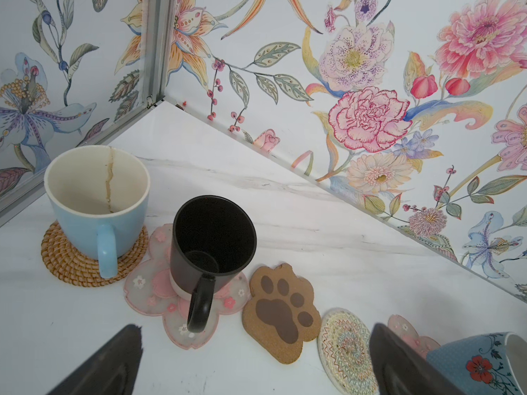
Input: Before approaching the blue floral mug @ <468, 367>, how far must I move horizontally and vertically to be lined up, in inches? Count right and up as positive.
Output: 9.9, -7.7
Input: Would a 19 inches advance of the TCP along its approach vector fall short of the black mug @ <214, 237>?
Output: no
Input: Relative to the gripper, how far over to the left or right is the translucent pink flower coaster @ <144, 288>, in inches? Count right as positive.
Output: -5.1
Input: Would moving the gripper 10 inches in its pointing direction leave it still before the brown paw-shaped coaster @ <281, 314>?
Output: no
Input: is the gripper right of the woven tan round coaster @ <68, 265>
Output: yes
Input: How far are the pincers' tips from the light-blue mug @ <86, 225>, in inches?
Output: 7.2
Input: Could you work out how far sideways the hand must move to line up with the black mug @ <214, 237>, in inches? Positive means right.
Output: -2.0
Input: What lateral correction lines the TCP up with the brown paw-shaped coaster @ <281, 314>, in inches? Use signs: + is right.
Output: 1.5
